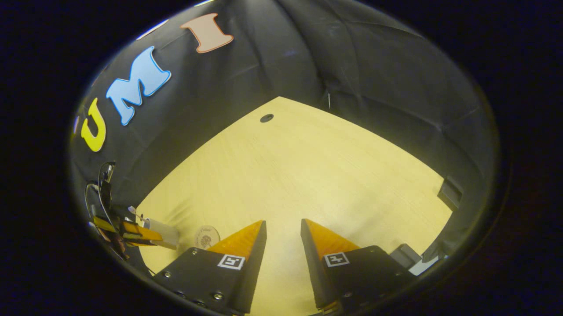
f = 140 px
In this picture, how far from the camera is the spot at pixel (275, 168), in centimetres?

34.9 cm, roughly.

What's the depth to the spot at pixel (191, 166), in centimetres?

50.7 cm.

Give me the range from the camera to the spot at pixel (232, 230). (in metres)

Maybe 0.273 m.

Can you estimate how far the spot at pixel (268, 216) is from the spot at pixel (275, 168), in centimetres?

13.5 cm

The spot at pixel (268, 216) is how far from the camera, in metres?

Depth: 0.272 m.

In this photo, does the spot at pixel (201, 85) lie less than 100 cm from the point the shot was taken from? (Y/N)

Y

